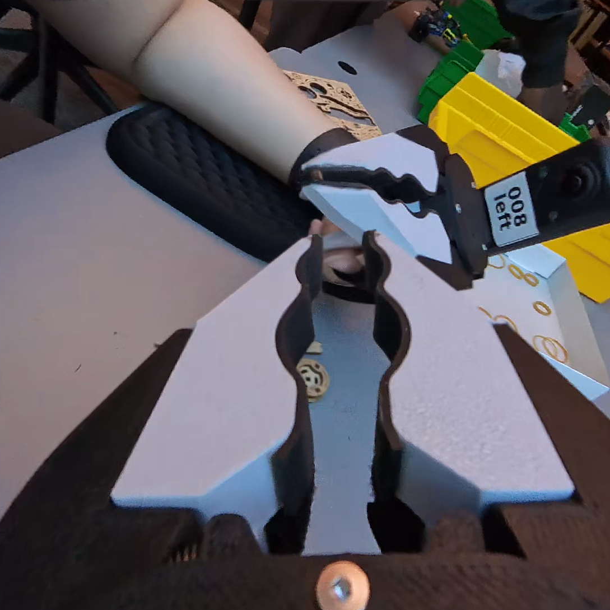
Q: Is the spot at (569,312) nearer the camera than the spot at (349,544) is?
A: no
Q: Of the spot at (517,513) and the spot at (499,234), which one is farther from the camera?
A: spot at (499,234)
Q: depth of the spot at (415,465)
Use metres.
A: 0.069
Q: The spot at (62,424) is how far from the spot at (349,544) (metres)?
A: 0.149
Q: distance from the spot at (415,465) to the spot at (499,234) (metres)?
A: 0.236
Q: checking depth order, the spot at (381,47) or the spot at (62,424) nearer the camera?
A: spot at (62,424)
